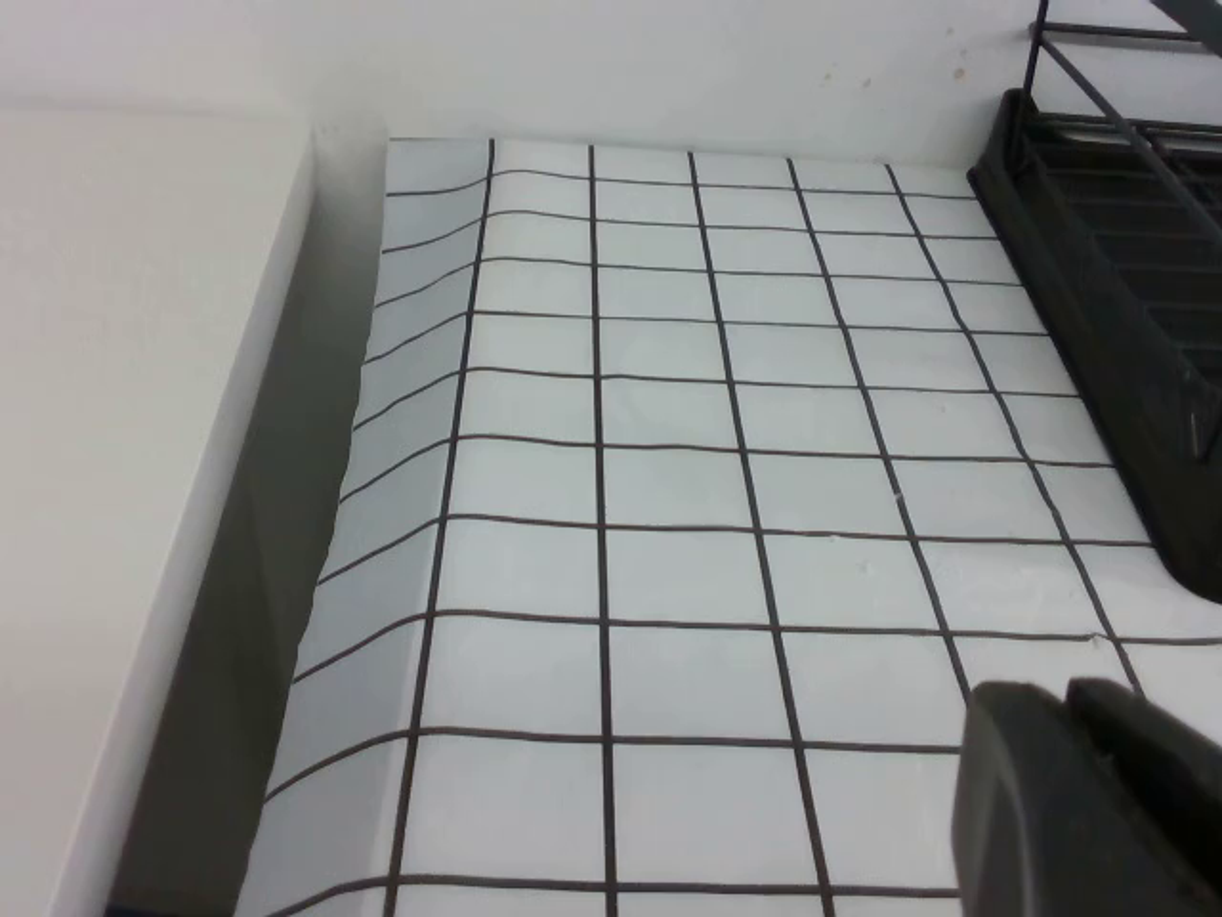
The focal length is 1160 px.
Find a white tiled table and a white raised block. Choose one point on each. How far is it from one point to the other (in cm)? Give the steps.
White tiled table: pixel (669, 497), depth ≈ 37.9 cm
White raised block: pixel (134, 480), depth ≈ 36.4 cm
Offset in the image plane ≈ 16.7 cm
Depth offset = 37.9 - 36.4 = 1.5 cm
Distance = √(offset in the image plane² + depth offset²) = √(16.7² + 1.5²) = 16.8 cm
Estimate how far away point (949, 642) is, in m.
0.34
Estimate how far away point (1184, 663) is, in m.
0.34
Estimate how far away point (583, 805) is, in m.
0.28
